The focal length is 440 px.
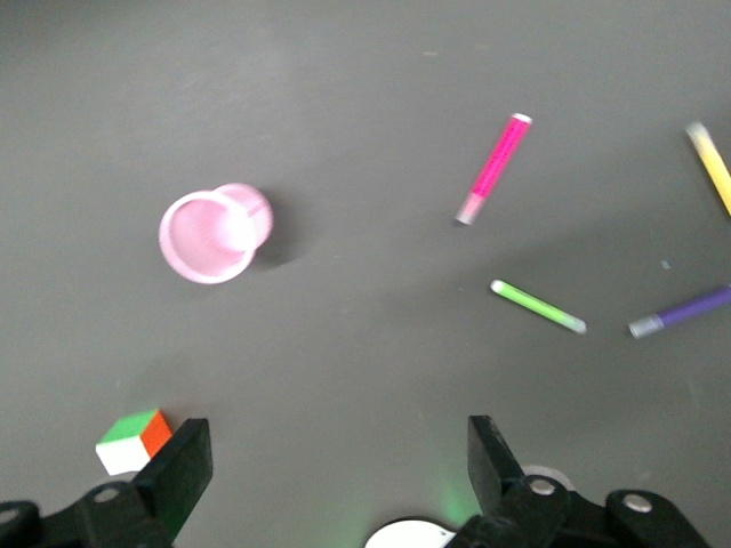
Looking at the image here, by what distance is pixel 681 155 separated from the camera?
50.2 cm

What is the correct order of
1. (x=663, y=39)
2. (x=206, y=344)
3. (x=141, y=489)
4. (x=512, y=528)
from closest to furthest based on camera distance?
(x=512, y=528), (x=141, y=489), (x=663, y=39), (x=206, y=344)

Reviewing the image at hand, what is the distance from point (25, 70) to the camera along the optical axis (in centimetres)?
47.0

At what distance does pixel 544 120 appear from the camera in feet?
1.602

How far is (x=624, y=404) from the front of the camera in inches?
23.67

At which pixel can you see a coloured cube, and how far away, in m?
(135, 441), 0.550 m

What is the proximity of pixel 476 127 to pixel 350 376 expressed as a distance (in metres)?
0.345

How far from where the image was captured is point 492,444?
12.7 cm

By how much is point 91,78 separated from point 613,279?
0.645 metres

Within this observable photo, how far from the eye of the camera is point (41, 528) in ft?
0.329

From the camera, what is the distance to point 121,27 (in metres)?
0.458

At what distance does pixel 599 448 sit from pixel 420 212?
0.426 meters

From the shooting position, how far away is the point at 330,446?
0.622 m

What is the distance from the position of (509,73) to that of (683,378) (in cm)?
46.1

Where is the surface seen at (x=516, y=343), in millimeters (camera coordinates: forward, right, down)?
(572, 191, 83)

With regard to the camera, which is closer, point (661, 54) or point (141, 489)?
point (141, 489)

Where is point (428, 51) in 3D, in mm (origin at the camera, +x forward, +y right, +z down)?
(466, 63, -241)

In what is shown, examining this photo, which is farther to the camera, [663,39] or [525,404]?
[525,404]
